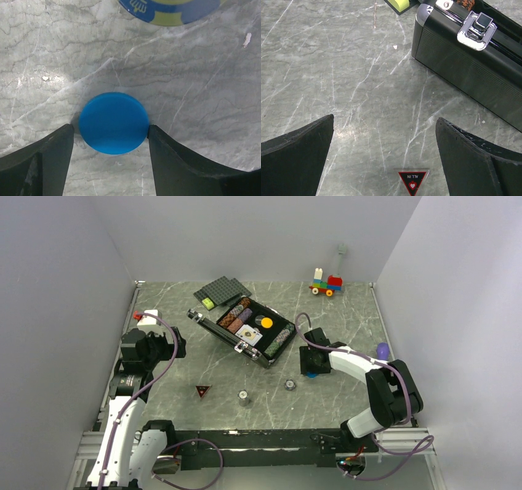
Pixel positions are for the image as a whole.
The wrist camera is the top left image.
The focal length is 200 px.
**Before the grasp: does the blue disc seen at (114, 122) fit within a 4 inches grip aperture?**
Yes.

